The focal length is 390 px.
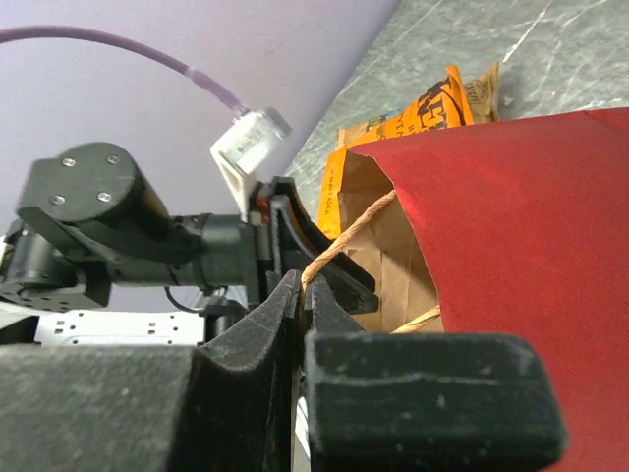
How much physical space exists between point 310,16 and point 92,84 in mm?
371

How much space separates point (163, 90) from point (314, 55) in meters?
0.28

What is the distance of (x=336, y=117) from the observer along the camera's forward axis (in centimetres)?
72.7

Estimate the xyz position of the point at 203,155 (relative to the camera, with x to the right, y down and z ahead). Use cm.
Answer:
(-21.9, -14.3, 71.5)

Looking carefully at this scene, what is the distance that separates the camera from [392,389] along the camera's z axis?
0.04 metres

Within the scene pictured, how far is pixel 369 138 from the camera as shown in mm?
605

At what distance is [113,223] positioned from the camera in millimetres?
221

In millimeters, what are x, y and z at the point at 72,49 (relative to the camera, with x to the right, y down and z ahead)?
(-350, -257, 535)

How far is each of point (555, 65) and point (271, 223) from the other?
0.43m

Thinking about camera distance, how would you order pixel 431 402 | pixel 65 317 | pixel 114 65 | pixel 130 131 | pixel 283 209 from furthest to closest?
pixel 130 131 > pixel 114 65 > pixel 65 317 > pixel 283 209 > pixel 431 402

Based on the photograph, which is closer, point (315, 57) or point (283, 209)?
point (283, 209)

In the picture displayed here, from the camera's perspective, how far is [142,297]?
81.0 cm

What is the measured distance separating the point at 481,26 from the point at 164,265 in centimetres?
56.3

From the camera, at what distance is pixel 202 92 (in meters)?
0.65

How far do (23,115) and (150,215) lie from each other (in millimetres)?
473

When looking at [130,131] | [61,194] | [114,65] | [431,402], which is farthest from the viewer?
[130,131]

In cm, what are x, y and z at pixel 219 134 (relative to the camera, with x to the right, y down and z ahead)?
(-18.7, -18.1, 70.6)

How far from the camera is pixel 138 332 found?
495mm

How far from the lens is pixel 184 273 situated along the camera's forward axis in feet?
0.94

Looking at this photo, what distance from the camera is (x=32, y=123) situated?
0.56m

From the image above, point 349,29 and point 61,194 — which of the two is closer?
point 61,194

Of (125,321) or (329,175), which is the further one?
(329,175)

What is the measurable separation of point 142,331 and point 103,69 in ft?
1.27
